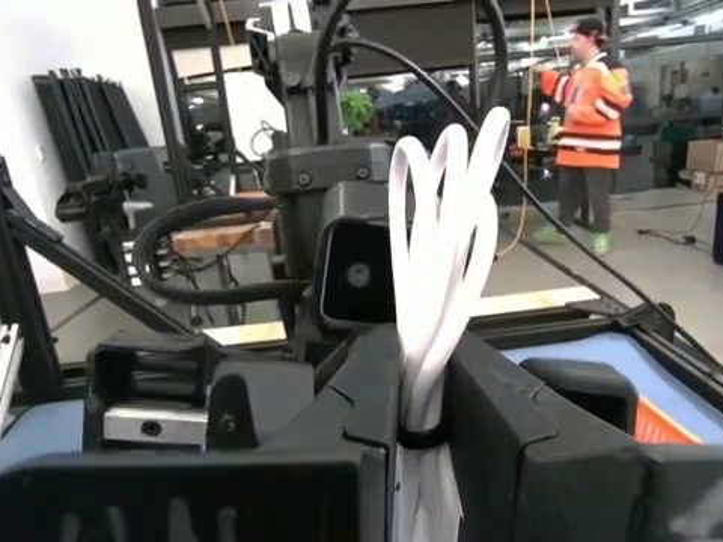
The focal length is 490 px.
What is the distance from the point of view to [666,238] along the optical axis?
3.537 m

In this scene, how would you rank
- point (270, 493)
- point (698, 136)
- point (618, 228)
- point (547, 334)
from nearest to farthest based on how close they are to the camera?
point (270, 493) → point (547, 334) → point (618, 228) → point (698, 136)

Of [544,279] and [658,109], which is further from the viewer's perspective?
[658,109]

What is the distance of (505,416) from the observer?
0.066 meters

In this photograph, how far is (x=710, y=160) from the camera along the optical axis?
14.179ft

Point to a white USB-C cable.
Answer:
[437, 226]

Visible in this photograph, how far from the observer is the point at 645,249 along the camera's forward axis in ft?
11.082

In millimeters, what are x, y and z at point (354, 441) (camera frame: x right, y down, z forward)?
(-1, 21, 61)

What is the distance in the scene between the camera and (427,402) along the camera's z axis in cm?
9.2

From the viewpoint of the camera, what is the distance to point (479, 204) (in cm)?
9.8

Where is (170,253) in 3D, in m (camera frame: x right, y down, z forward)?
(-0.640, -0.059, 1.701)

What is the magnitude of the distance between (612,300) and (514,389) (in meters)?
0.661

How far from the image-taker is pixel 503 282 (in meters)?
3.144

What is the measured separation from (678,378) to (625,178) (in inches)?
184.63

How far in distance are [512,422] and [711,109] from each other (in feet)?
17.743

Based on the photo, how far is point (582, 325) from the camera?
23.86 inches

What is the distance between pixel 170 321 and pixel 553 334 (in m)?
0.462
